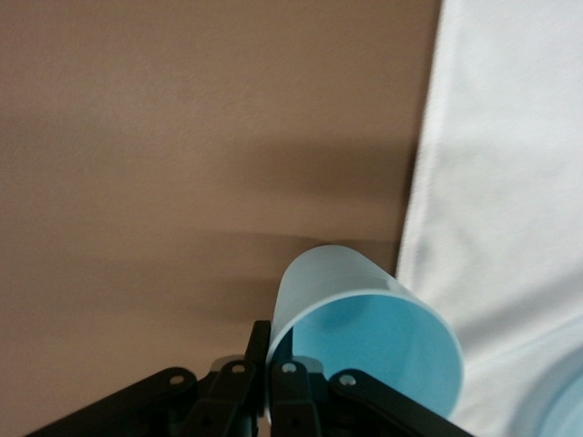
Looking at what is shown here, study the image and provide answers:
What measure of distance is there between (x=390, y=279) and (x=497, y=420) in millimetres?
172

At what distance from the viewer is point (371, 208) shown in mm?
210

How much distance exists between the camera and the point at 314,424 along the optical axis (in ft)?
0.279

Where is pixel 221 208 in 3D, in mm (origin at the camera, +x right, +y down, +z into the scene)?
(-43, -8, 209)

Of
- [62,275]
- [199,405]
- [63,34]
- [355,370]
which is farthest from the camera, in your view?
[62,275]

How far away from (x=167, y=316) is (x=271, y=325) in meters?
0.099

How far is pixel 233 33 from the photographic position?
0.188 meters

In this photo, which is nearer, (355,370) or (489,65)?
(355,370)

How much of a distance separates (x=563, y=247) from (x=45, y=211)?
1.034ft

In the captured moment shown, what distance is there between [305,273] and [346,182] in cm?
6.4

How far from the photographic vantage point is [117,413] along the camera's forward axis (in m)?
0.094

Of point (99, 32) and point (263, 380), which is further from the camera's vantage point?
point (99, 32)

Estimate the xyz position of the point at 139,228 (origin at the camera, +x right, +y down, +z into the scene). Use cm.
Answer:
(-9.3, 0.4, 21.1)

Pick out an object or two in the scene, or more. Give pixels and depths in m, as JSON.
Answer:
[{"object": "blue cup", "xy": [364, 337], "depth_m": 0.200}]

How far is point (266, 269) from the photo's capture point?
0.218 meters

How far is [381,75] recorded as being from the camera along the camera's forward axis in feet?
0.635

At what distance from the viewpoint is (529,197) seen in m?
0.209

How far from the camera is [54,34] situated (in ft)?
0.613
